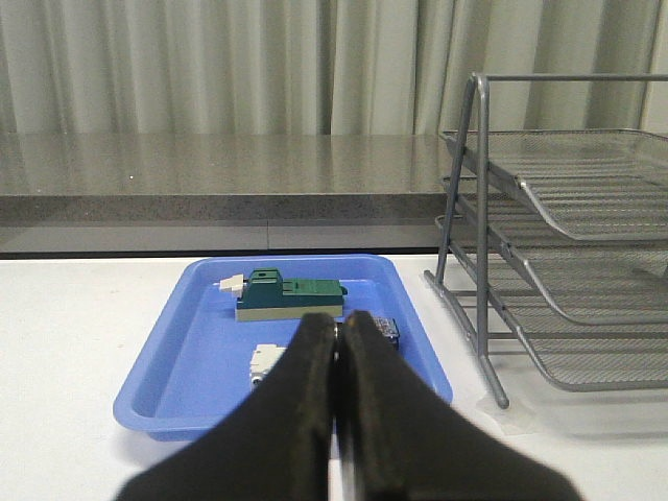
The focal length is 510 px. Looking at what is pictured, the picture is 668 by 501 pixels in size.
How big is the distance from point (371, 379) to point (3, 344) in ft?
1.86

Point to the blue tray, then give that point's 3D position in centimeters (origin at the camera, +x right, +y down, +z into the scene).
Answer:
[198, 360], at (-12.9, 12.7, 48.8)

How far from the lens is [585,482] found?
35.7 centimetres

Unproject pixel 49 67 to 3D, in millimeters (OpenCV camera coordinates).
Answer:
(-683, -383, 1235)

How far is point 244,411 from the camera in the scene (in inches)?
3.06

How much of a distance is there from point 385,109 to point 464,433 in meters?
1.25

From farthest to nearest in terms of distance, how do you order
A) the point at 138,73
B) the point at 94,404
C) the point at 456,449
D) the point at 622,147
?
1. the point at 138,73
2. the point at 622,147
3. the point at 94,404
4. the point at 456,449

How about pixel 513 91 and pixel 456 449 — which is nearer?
pixel 456 449

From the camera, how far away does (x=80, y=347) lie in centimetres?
52.0

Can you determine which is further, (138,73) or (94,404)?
(138,73)

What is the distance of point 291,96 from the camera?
128.8 centimetres

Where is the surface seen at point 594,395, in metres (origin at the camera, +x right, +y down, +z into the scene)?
(0.223, 0.144, 0.444)

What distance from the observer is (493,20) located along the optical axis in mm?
1245

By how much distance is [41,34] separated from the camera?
120.8 cm

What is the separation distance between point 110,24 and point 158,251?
0.74 m

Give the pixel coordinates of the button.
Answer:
(385, 330)

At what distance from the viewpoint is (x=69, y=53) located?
118.9cm

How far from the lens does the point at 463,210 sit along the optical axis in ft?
1.81

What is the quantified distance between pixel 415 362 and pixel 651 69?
1.18 m
